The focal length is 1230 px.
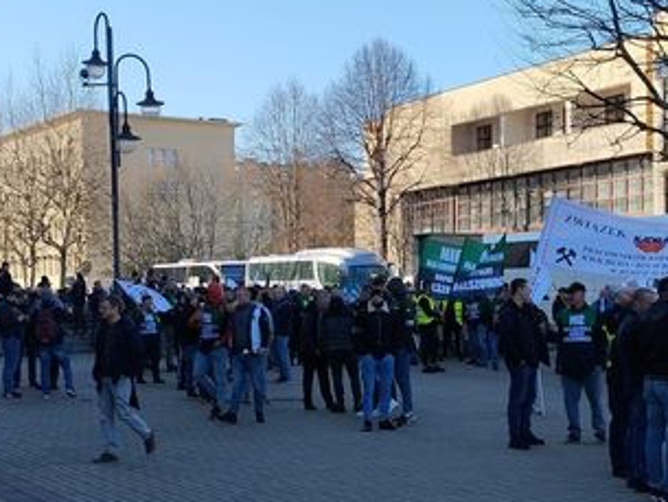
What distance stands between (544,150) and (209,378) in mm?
44790

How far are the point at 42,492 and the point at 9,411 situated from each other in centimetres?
771

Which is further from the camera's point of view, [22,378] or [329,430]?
[22,378]

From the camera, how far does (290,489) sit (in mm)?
11164

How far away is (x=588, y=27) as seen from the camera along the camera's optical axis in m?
26.8

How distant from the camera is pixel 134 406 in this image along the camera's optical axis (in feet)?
46.0

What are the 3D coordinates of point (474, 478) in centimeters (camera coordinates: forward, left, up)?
(1166, -135, -219)

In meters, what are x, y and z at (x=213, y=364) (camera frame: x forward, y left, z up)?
(18.80, 1.83, -1.74)

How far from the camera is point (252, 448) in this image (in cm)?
1418

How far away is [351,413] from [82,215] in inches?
1608

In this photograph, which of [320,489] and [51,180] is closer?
[320,489]

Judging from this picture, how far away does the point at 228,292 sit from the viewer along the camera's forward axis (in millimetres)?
19618

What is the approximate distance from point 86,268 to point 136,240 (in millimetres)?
11511

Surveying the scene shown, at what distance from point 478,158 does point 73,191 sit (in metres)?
21.9

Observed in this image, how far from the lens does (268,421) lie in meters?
16.9

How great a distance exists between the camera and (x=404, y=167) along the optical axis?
207ft

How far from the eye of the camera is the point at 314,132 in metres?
65.0

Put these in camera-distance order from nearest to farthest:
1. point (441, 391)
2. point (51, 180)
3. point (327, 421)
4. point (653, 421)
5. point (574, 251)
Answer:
1. point (653, 421)
2. point (574, 251)
3. point (327, 421)
4. point (441, 391)
5. point (51, 180)

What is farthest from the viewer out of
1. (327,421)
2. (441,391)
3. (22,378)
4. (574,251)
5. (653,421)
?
(22,378)

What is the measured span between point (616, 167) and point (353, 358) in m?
43.1

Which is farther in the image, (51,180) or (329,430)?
(51,180)

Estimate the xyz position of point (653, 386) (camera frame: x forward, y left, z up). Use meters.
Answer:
(10.20, -2.70, -1.14)

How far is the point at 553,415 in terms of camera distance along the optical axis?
17.5m
